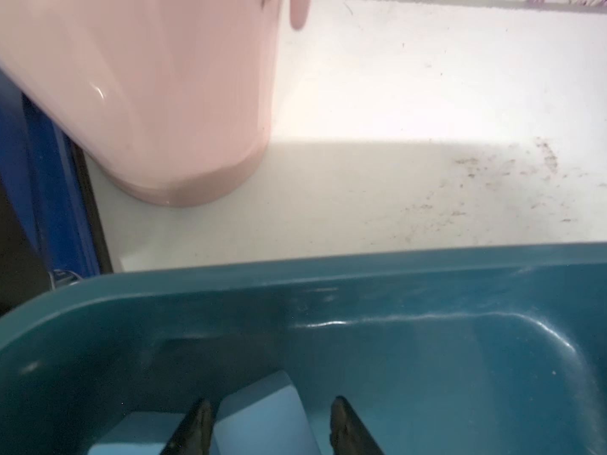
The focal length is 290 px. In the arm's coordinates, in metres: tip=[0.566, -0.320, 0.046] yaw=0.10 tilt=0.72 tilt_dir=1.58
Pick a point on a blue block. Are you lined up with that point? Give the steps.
Blue block: at (267, 450)
Spot straight below the gripper: (273, 412)
Error right in the image ≈ -0.002 m
Error up in the image ≈ -0.010 m
Image right, in the arm's axes = (cos(yaw), sin(yaw)) = (cos(0.10), sin(0.10)) = (0.995, 0.100)
Image up, in the arm's axes = (-sin(yaw), cos(yaw)) = (-0.100, 0.995)
Move = error right × image right + error up × image up = -0.002 × (0.995, 0.100) + (-0.010) × (-0.100, 0.995) = (-0.001, -0.010) m
Target = tip + move = (0.566, -0.320) + (-0.001, -0.010) = (0.565, -0.330) m
Distance to move = √((-0.001)² + (-0.010)²) = 0.010 m
Lined up (within 0.02 m)? 0.010 < 0.02, so yes
